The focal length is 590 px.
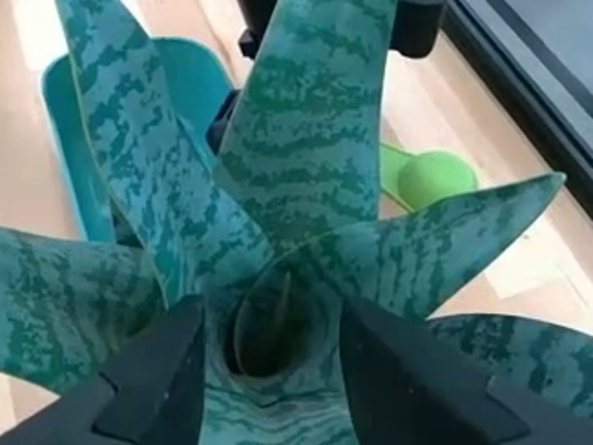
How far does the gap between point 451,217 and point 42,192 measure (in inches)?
10.70

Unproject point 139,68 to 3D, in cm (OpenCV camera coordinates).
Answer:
(-3.2, -3.2, 11.7)

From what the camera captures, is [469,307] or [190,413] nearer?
[190,413]

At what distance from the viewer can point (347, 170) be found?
16.3 cm

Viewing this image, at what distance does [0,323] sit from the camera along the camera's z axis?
116mm

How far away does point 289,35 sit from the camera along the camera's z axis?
149mm

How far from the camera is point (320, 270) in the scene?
151mm

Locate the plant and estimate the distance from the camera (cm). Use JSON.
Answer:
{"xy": [260, 270], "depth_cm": 15.5}

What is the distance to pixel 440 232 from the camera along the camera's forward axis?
128 mm

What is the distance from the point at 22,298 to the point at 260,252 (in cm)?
6.0

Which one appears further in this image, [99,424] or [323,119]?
[323,119]

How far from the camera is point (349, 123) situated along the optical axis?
159mm

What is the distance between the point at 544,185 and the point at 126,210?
82 mm

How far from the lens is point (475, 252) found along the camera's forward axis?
4.85 inches

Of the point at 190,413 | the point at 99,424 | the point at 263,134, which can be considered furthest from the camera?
the point at 263,134

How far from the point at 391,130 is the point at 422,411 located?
14.45 inches

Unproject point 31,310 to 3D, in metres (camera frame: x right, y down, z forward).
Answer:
(-0.059, 0.020, 0.124)

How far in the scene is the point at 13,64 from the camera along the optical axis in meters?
0.379
